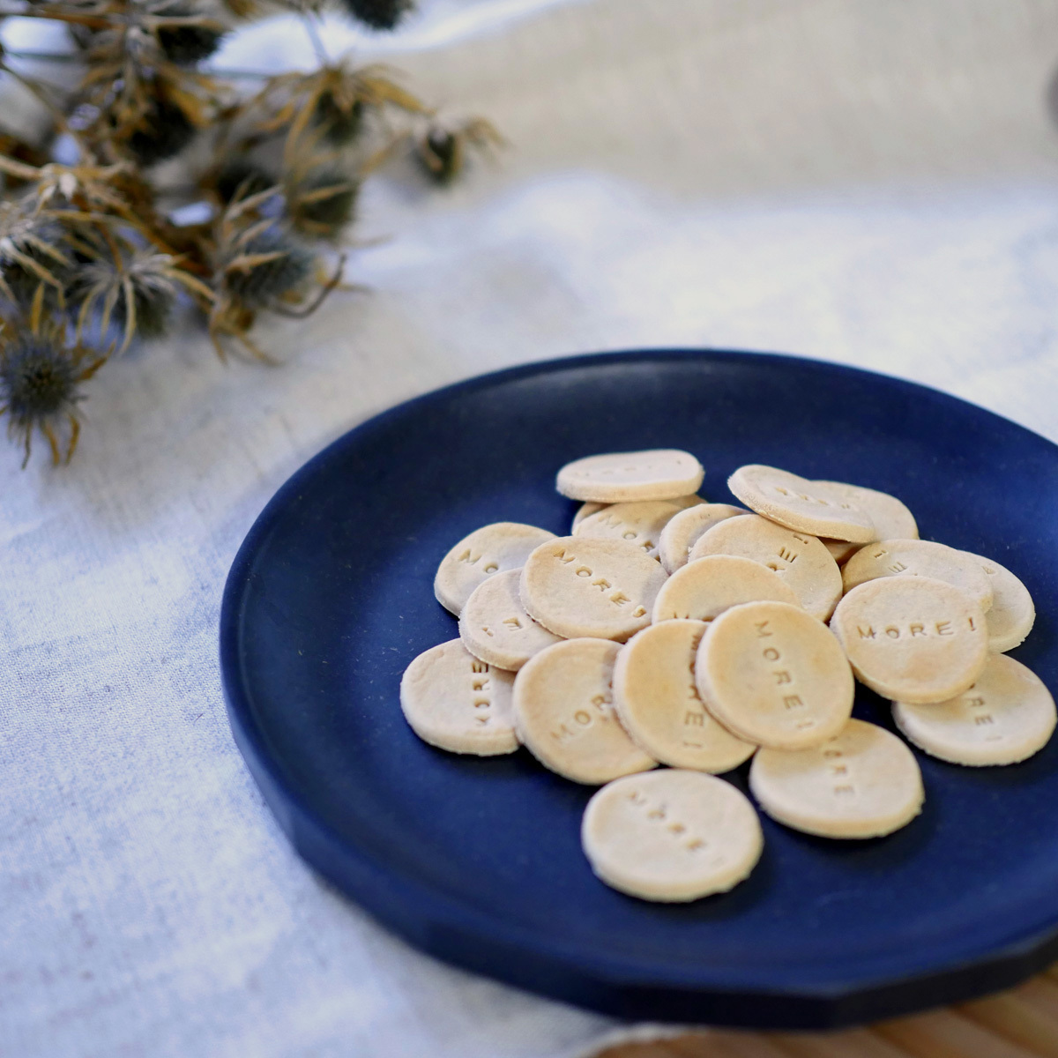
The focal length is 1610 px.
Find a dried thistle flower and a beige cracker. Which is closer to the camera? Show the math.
Dried thistle flower: at (256, 271), depth ~ 51.6 cm
Beige cracker: at (670, 835), depth ~ 35.9 cm
Compare the depths: 35.9 < 51.6
Closer: beige cracker
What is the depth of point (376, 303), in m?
0.571
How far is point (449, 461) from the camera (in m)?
0.476
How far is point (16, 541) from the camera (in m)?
0.468
